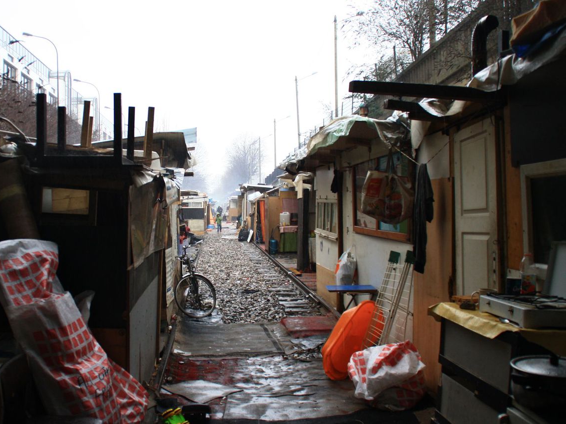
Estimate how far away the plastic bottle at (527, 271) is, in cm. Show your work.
Opposite edges: (528, 252), (528, 294)
Real span: about 35.9 cm
Apparent span = 294 - 252 = 42 px
Focal length: about 440 px
Distance = focal length * real span / apparent span = 440 * 35.9 / 42 = 376.1 cm
